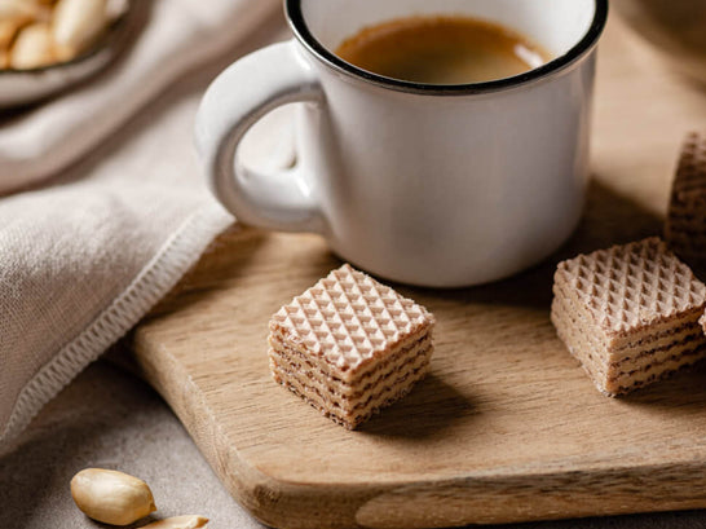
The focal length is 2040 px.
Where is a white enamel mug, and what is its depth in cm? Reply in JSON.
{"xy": [417, 133], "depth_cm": 37.5}
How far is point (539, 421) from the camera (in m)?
0.373
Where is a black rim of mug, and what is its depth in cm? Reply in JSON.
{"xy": [458, 87], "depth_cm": 36.7}
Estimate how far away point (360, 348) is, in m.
0.364
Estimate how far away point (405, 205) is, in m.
0.386
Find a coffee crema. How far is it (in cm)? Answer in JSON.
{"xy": [441, 51], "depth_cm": 41.8}
